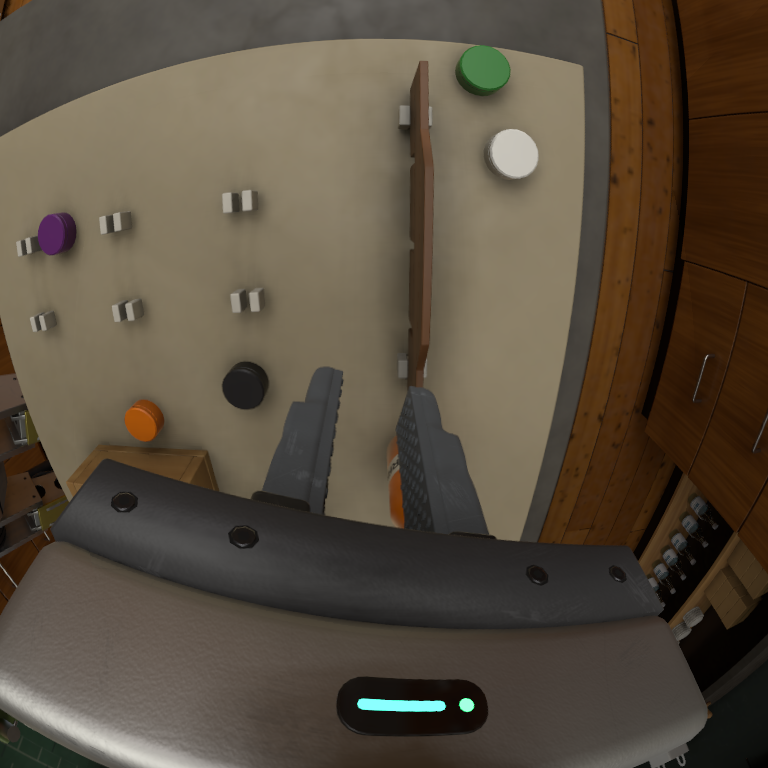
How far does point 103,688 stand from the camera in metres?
0.027

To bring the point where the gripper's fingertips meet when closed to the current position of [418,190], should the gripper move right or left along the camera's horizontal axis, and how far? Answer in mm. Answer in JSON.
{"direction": "right", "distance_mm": 21}

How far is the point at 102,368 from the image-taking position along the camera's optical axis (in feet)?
0.821

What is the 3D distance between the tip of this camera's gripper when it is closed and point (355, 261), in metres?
0.109

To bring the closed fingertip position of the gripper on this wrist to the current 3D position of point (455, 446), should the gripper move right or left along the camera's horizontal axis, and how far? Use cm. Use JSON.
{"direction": "right", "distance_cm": 2.7}

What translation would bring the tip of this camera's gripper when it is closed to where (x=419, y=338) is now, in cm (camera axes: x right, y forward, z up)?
(2.2, 3.4, 2.8)

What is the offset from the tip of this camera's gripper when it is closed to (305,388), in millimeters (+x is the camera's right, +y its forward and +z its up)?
(-48, 110, 3)

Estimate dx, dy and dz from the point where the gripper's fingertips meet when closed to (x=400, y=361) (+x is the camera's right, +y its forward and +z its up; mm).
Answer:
(15, 89, 20)

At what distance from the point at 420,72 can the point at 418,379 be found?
15.4 centimetres

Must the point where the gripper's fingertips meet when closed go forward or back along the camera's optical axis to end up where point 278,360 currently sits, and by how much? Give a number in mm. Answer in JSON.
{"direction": "forward", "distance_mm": 101}

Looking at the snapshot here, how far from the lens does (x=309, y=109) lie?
18.6 centimetres

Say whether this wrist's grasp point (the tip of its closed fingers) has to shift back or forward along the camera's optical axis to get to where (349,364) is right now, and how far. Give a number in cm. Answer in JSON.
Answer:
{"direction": "forward", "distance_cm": 10.3}

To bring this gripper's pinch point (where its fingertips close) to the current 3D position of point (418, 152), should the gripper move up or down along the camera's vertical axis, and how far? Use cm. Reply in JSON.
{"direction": "up", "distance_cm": 11.4}

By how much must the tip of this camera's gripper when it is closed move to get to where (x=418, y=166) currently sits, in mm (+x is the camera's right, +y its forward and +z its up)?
(21, 14, 108)

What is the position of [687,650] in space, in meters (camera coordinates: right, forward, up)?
(1.557, 1.277, -1.367)

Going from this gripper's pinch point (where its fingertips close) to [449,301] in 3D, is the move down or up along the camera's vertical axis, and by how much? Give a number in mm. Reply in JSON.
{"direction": "up", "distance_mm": 57}

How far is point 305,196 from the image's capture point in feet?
0.687

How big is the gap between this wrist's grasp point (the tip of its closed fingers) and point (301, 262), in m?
0.117

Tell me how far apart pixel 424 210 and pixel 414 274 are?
49mm

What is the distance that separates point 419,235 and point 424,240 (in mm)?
16
